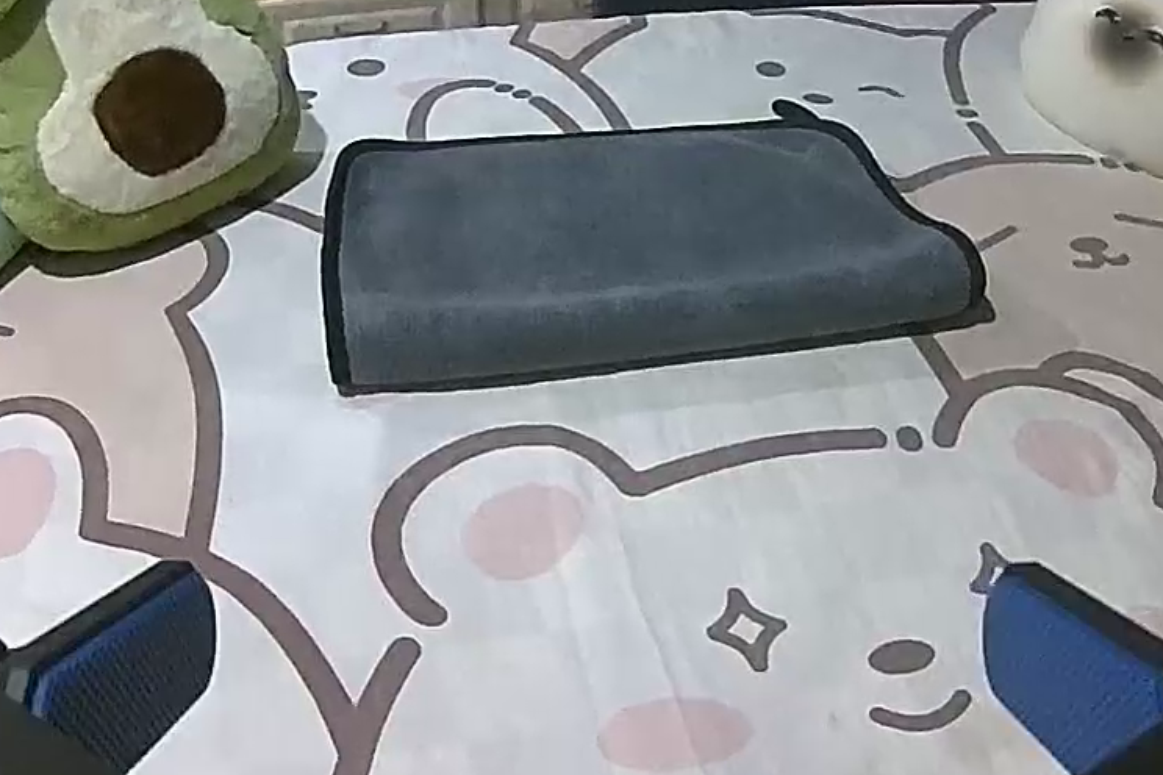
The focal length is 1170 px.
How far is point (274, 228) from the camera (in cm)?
58.5
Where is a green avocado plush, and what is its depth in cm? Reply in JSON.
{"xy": [100, 85], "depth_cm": 52.4}
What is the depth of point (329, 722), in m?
0.358
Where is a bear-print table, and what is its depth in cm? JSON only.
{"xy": [602, 569], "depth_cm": 41.5}
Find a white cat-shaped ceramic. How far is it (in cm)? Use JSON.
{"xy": [1149, 77], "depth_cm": 62.1}
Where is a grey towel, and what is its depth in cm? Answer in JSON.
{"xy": [633, 249], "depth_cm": 54.9}
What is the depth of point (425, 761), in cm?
34.8
